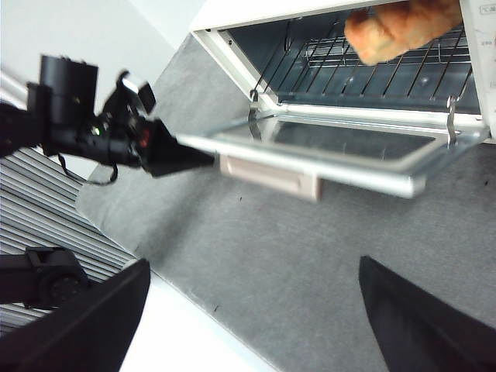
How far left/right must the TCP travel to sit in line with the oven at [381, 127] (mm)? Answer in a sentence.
The arm's lateral step to align the jaws with the oven at [381, 127] is 149 millimetres right.
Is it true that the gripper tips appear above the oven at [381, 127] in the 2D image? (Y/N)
N.
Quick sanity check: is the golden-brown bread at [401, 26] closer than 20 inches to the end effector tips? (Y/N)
Y
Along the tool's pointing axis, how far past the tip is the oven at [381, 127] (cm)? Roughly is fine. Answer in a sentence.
Looking down the gripper's axis, the fingertips are behind the oven at [381, 127] by 30 centimetres.
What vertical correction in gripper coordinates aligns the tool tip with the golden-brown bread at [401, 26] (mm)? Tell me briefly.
You'd move 89 millimetres up.
